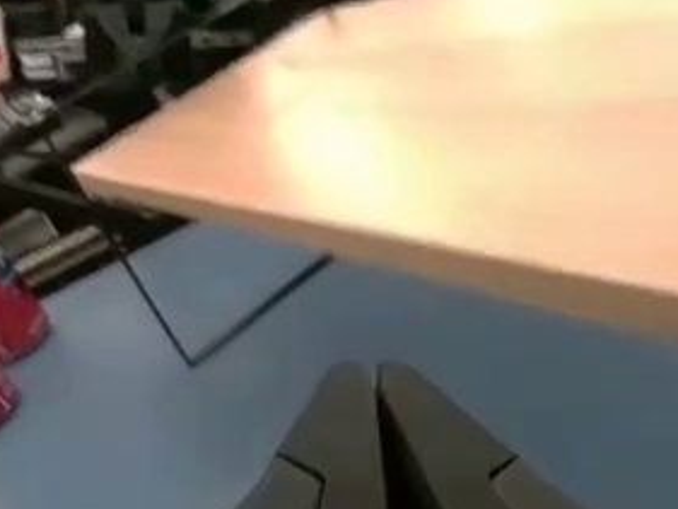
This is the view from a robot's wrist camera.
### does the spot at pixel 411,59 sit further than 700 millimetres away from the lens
Nope

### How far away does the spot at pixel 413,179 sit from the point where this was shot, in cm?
21.2 centimetres

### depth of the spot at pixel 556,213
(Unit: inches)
6.5 inches

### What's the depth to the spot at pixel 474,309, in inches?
17.6 inches

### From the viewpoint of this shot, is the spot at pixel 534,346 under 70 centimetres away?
Yep

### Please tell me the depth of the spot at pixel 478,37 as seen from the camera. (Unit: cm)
29.8 centimetres

